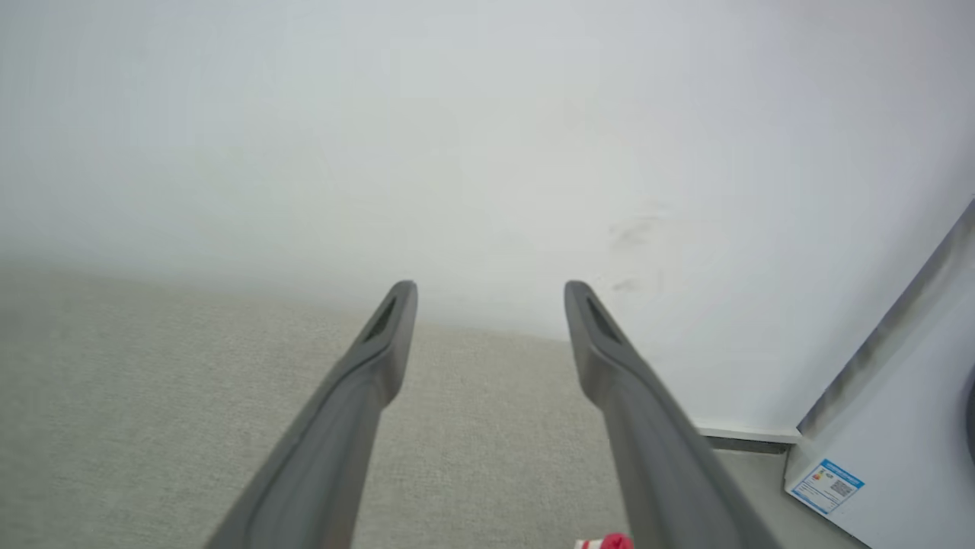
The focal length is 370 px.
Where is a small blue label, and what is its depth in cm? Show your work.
Pixel: (827, 485)
Opposite edges: (811, 471), (840, 505)
Size in pixels = sqrt((840 - 811)**2 + (505 - 471)**2) = 45 px
Actual size ~ 8.7 cm
Depth = focal length * actual size / size in pixels = 370 * 8.7 / 45 = 71.5 cm
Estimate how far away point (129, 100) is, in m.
0.492
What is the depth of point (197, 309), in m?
0.413
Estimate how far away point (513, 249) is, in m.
0.602
